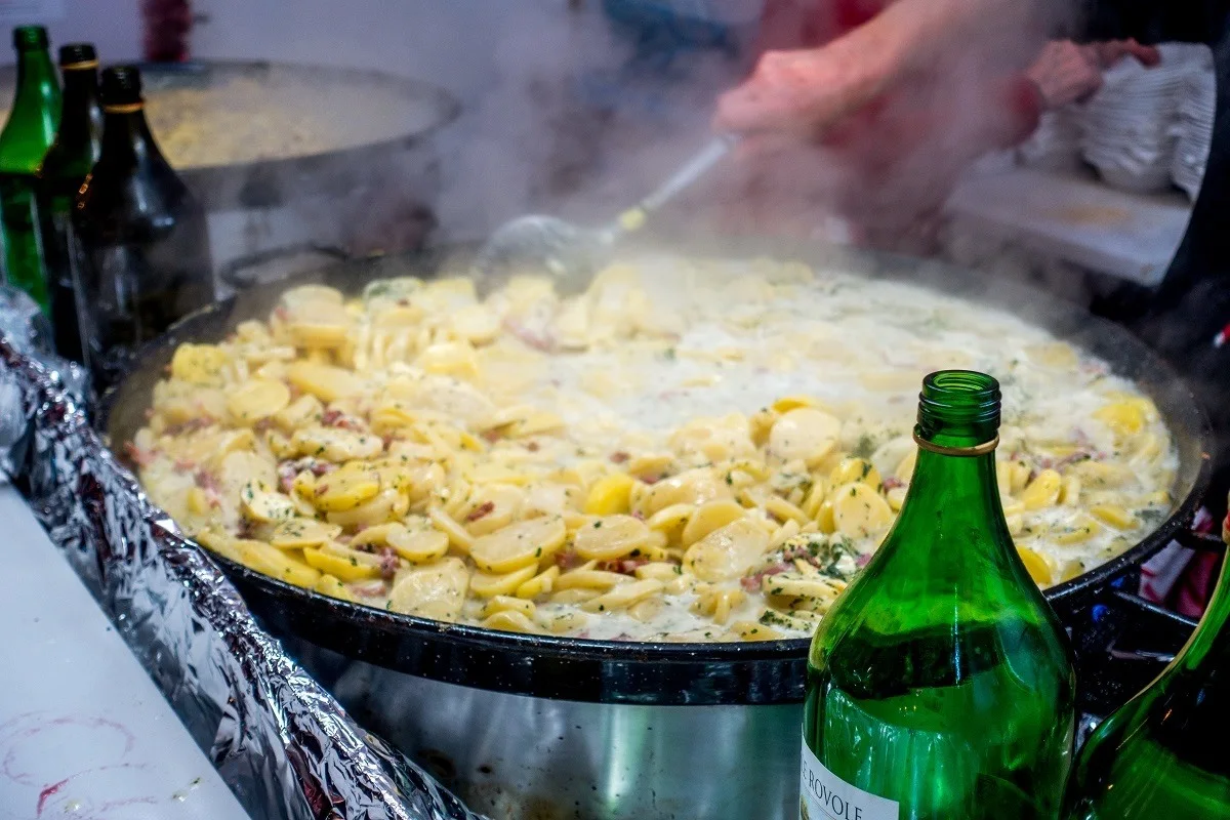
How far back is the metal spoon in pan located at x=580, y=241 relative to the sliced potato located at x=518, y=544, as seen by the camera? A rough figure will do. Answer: 0.5 m
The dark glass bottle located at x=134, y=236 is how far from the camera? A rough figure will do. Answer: 1.5 m
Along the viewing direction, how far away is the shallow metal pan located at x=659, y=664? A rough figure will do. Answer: 1.0 m
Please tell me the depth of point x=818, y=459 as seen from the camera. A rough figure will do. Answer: 1.3 m
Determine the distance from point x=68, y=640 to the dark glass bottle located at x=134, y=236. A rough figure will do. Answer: 0.5 m
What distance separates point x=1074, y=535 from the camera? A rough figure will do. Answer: 1.2 m
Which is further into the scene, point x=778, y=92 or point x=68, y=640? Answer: point x=778, y=92
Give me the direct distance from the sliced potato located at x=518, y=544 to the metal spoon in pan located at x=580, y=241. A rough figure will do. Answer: 0.6 m
